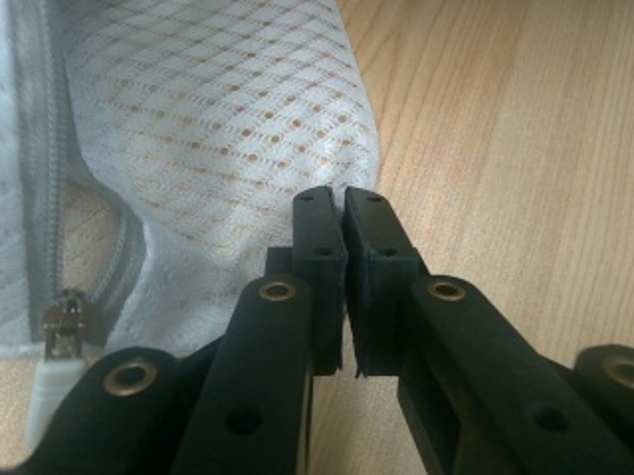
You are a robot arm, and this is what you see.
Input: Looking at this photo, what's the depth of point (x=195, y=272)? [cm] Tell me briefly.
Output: Point (x=195, y=272) appears at a camera distance of 9.2 centimeters.
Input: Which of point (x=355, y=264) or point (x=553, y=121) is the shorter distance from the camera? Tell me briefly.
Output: In the depth comparison of point (x=355, y=264) and point (x=553, y=121), the closer one is point (x=355, y=264).
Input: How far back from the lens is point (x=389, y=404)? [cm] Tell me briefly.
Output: From where the picture was taken, point (x=389, y=404) is about 10.4 centimeters away.
